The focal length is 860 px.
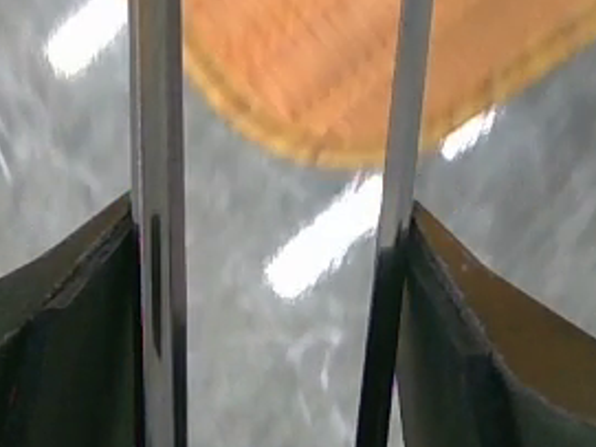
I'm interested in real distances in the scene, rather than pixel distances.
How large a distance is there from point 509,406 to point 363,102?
235 millimetres

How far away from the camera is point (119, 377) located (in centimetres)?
12.1

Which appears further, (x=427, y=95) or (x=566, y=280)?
(x=566, y=280)

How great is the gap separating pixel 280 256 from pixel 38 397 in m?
0.251

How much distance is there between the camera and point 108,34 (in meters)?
0.311

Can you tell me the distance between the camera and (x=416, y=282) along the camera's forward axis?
0.111 metres

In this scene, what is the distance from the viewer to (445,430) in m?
0.091

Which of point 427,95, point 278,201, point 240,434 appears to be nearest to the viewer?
point 427,95

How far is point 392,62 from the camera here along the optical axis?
0.293 metres

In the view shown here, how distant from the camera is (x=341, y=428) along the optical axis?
0.361 m

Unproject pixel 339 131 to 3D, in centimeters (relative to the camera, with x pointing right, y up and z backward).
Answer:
(1.5, 3.2, -29.7)

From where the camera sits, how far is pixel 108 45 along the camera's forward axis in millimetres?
312

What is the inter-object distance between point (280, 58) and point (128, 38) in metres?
0.059

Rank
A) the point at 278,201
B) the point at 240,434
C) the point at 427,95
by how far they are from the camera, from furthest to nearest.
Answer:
the point at 240,434 > the point at 278,201 > the point at 427,95

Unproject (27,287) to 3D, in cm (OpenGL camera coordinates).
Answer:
(-3.1, -0.7, -10.1)

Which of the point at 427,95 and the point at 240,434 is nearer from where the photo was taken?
the point at 427,95

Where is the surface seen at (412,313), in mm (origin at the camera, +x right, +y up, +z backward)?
(15, -12, -116)

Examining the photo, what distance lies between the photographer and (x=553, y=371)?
0.255ft

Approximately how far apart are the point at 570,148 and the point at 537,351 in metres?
0.247

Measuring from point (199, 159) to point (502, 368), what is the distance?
256 mm

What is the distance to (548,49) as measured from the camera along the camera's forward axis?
0.280 m

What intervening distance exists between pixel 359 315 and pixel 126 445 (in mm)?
221
